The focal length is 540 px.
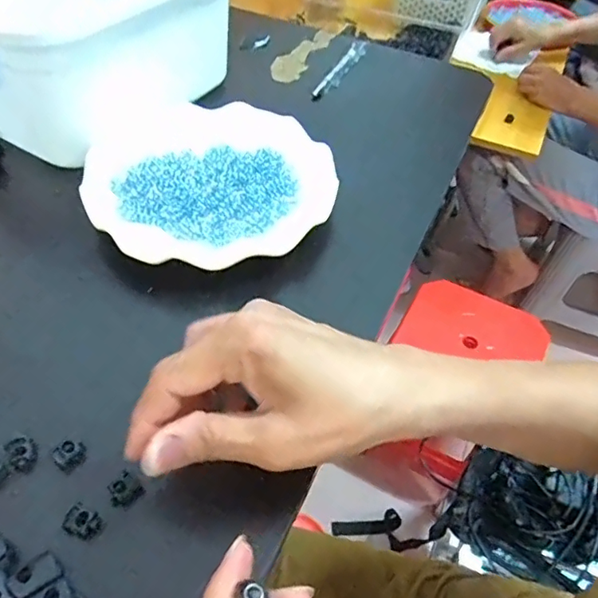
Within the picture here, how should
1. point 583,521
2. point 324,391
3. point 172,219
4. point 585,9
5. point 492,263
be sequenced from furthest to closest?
point 585,9
point 492,263
point 583,521
point 172,219
point 324,391

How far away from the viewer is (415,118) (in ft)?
2.328

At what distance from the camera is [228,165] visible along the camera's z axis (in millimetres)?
418

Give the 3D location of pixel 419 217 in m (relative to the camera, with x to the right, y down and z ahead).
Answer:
(0.181, -0.122, 0.806)

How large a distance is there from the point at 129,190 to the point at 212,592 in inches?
11.09

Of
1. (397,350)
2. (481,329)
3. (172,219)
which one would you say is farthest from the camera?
(481,329)

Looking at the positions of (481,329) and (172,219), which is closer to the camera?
(172,219)

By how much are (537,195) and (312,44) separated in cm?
62.7

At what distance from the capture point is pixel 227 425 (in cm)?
23.8

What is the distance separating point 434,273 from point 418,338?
41.1 centimetres

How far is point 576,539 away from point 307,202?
0.546 meters

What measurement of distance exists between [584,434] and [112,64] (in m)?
0.411

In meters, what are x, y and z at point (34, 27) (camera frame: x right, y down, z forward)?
(-0.248, -0.255, 0.506)

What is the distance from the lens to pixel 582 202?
0.984 metres

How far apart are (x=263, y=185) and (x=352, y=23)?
870 mm

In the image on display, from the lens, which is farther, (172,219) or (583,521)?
(583,521)

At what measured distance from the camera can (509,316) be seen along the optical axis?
94.3 centimetres

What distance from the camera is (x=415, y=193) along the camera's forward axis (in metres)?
0.784

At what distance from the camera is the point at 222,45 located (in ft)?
1.633

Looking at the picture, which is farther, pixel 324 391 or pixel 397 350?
pixel 397 350

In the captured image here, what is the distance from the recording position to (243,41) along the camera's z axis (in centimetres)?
57.6

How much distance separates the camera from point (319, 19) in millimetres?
1156

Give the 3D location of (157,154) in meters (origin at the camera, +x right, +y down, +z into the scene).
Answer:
(-0.113, -0.116, 0.432)
